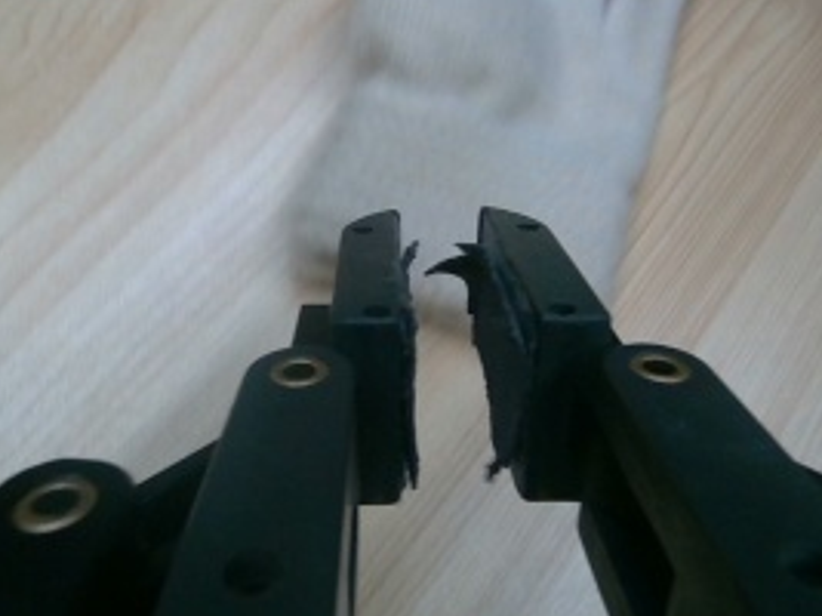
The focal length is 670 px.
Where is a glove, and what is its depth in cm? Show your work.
Position in the image: (515, 32)
Edge pixels: (354, 66), (649, 141)
Apparent span = sqrt((649 - 354)**2 + (141 - 66)**2) = 304 px
Actual span ~ 8.6 cm
Distance from the camera = focal length * actual span / apparent span = 670 * 8.6 / 304 = 19.0 cm
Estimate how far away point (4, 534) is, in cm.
5.6
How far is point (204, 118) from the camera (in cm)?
17.7
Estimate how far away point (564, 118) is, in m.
0.187
